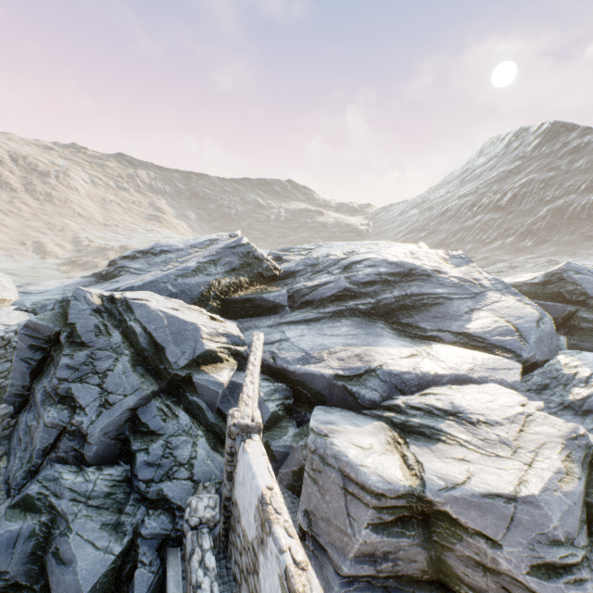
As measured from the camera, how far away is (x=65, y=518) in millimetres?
6305

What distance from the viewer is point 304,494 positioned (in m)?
7.47

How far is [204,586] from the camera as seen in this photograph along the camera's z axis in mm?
5301

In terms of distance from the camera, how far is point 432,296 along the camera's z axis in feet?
50.2

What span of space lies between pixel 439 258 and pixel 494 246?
6681 centimetres

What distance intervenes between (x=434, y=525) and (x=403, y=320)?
937 cm

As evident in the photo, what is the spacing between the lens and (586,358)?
1309 cm

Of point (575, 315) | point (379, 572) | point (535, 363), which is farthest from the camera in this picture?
point (575, 315)

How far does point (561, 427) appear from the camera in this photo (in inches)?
281

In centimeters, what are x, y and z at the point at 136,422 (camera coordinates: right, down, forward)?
(-426, 337, 790)

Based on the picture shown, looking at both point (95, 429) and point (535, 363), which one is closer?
point (95, 429)

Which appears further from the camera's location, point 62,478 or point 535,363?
point 535,363

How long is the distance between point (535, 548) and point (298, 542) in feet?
14.1

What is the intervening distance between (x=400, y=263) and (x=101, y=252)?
247 ft

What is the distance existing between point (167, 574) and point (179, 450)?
2.38m

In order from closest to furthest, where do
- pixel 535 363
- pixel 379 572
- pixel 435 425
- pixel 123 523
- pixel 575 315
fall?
1. pixel 379 572
2. pixel 123 523
3. pixel 435 425
4. pixel 535 363
5. pixel 575 315

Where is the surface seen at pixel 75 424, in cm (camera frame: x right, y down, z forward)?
(-540, 313, 724)

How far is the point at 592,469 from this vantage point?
23.4 ft

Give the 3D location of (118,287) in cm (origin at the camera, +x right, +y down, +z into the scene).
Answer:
(-747, -37, 1241)

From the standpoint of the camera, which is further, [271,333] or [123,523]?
[271,333]

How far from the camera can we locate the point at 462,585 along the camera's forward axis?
229 inches

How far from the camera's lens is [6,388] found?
33.4ft

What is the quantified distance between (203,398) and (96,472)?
286cm
